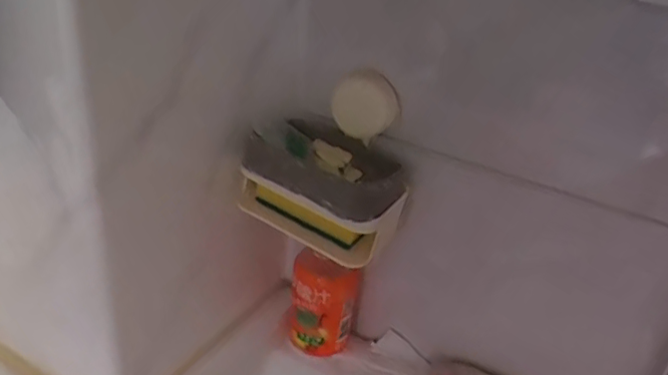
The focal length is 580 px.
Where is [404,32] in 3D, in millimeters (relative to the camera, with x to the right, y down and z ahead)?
(60, -131, 492)

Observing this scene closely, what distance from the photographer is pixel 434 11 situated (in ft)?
1.48

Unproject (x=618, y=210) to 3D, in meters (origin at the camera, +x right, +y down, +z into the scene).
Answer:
(0.208, 0.016, 0.426)

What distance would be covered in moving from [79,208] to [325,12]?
0.946 ft

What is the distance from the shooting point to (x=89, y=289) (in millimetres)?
425

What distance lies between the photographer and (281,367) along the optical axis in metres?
0.59

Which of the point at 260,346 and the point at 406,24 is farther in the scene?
the point at 260,346

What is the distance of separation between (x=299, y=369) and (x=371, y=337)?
0.08 meters

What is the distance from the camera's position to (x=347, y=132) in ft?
1.68

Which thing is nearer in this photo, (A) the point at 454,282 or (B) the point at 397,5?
(B) the point at 397,5

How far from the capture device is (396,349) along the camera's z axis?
23.43 inches

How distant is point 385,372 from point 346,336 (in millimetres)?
54

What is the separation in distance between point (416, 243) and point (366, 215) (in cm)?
14.2

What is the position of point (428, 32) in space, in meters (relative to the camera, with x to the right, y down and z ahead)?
(0.077, -0.127, 0.476)

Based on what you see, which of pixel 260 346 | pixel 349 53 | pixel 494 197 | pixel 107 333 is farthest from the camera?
pixel 260 346

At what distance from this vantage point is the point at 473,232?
0.53m

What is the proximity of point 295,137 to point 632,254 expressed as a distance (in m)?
0.28

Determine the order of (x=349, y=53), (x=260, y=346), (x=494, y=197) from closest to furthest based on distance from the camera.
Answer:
1. (x=494, y=197)
2. (x=349, y=53)
3. (x=260, y=346)

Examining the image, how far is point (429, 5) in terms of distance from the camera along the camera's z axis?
0.45m

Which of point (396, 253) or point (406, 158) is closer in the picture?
point (406, 158)

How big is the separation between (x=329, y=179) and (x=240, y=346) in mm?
272

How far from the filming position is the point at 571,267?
48.9cm

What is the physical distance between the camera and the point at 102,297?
1.401 feet
